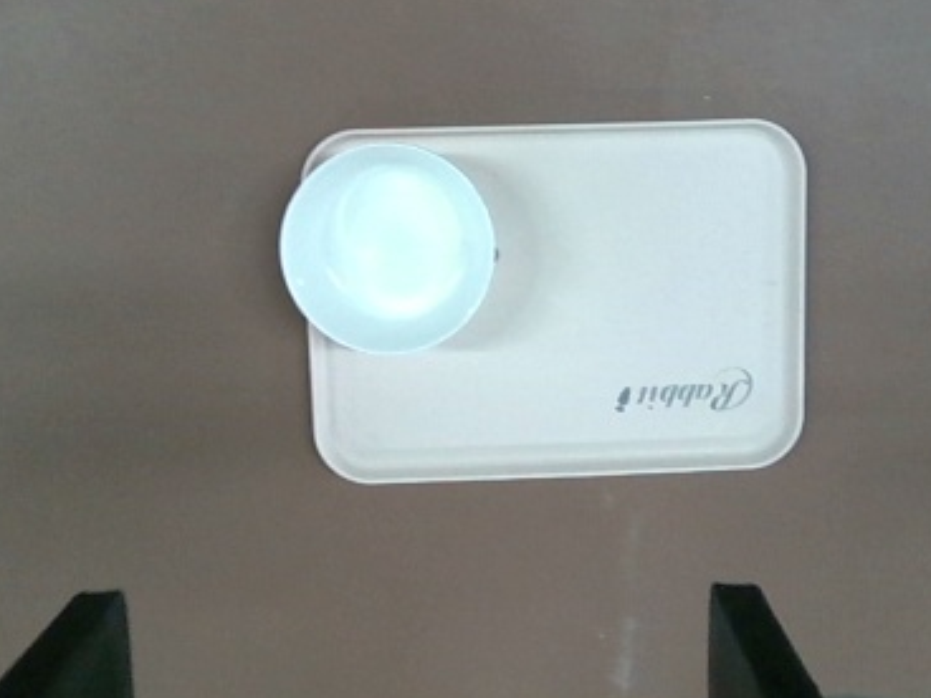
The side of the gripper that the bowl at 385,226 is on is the left.
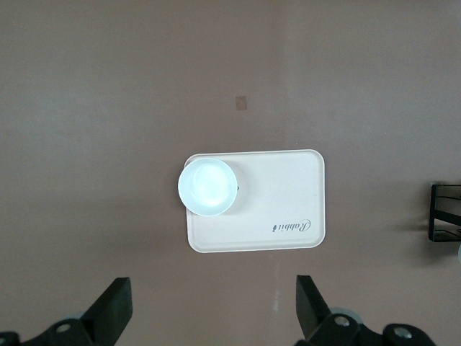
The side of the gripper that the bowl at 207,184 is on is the left.
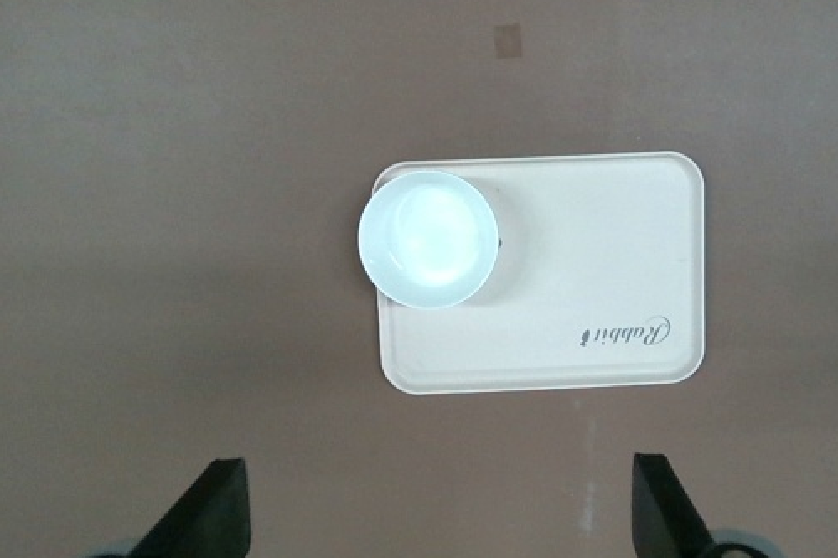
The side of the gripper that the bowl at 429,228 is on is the left.
